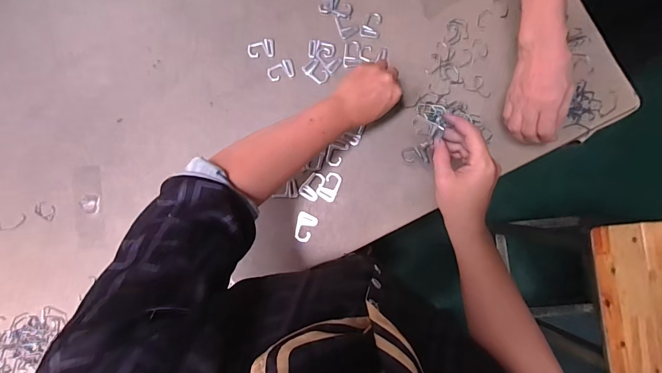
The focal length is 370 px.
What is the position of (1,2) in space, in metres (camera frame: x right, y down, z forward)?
(-0.577, -0.322, 0.655)

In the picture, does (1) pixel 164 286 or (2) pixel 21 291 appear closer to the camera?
(1) pixel 164 286

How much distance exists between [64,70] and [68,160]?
15.5 cm

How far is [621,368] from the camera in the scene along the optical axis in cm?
71.0

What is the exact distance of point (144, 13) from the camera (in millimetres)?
619

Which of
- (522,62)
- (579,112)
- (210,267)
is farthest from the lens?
(579,112)

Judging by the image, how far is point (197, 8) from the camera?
0.613m

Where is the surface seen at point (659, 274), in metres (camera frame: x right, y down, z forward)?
(0.634, 0.169, 0.723)

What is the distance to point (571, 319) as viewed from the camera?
1203mm

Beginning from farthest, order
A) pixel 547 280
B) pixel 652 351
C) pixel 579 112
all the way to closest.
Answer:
pixel 547 280 > pixel 652 351 > pixel 579 112

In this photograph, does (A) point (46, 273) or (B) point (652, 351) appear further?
(B) point (652, 351)

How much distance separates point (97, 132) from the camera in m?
0.614

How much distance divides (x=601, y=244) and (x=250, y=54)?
2.433ft

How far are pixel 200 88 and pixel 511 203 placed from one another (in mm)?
1369

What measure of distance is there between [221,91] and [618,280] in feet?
2.659

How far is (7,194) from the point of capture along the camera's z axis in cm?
61.1

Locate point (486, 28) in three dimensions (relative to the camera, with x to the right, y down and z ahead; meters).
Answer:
(0.246, -0.249, 0.591)

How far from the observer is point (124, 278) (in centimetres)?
27.1

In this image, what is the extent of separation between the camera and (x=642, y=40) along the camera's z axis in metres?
0.702

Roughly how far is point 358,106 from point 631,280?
0.653 metres

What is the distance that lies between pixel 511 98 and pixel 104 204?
0.631 m

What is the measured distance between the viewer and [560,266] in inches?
51.84

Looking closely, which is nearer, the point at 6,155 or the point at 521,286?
the point at 6,155
